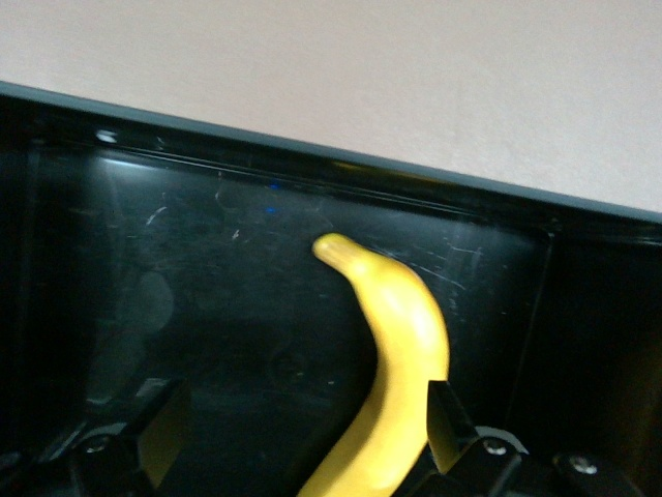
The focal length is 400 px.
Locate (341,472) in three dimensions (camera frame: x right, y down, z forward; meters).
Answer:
(0.004, 0.121, 0.219)

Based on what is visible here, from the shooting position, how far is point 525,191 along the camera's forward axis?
0.144 meters

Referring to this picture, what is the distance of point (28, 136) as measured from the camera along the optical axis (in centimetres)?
20.2

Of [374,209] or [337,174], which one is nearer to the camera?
[337,174]

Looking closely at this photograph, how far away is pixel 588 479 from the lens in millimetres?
92

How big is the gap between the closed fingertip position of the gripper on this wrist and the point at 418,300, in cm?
8.0

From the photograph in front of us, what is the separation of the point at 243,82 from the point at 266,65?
1.5cm

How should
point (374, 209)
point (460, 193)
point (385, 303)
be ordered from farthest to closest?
point (374, 209) > point (385, 303) > point (460, 193)

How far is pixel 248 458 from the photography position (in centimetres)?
24.6

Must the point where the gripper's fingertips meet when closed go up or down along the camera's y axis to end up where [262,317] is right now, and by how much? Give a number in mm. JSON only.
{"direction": "up", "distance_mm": 25}

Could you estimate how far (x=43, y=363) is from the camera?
0.224 m

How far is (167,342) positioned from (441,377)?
0.155 m

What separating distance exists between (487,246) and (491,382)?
0.292 feet

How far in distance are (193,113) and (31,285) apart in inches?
5.08

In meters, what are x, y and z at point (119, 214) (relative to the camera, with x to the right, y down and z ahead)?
(-0.117, -0.021, 0.216)

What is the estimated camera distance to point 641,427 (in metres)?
0.186

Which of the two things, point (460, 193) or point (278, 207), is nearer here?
point (460, 193)

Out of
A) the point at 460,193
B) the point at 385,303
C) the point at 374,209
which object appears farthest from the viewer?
the point at 374,209

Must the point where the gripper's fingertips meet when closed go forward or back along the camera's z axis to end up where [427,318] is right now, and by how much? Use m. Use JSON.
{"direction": "forward", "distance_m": 0.045}

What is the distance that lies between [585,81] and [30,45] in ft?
0.998

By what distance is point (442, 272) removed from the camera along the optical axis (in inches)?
9.55

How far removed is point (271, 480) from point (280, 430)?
0.035m

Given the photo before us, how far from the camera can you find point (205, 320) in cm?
23.1

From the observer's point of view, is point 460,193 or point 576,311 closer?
point 460,193

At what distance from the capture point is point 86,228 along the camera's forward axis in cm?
21.6

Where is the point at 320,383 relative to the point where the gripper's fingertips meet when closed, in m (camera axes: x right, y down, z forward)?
(0.002, 0.018, 0.081)

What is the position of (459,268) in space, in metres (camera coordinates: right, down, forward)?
(0.076, 0.010, 0.243)
